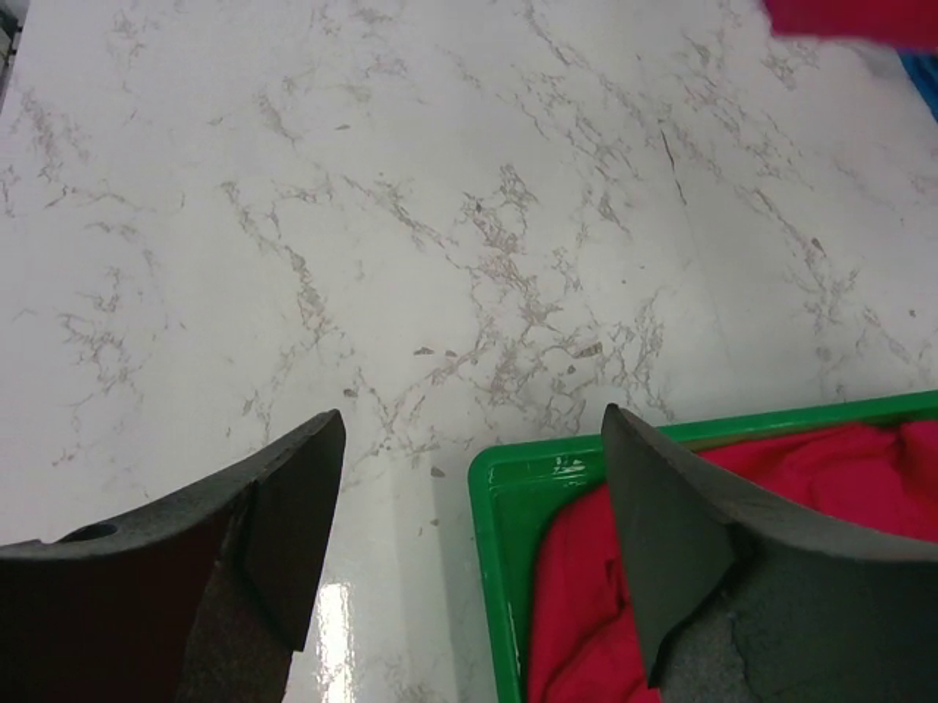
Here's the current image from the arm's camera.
**If the gripper moves right, does it get farther from the green tray seen at (519,482)?**
no

**Which side is the red cloth seen at (871,476) on compared to the green tray seen at (519,482) in the image, right or left?**
right

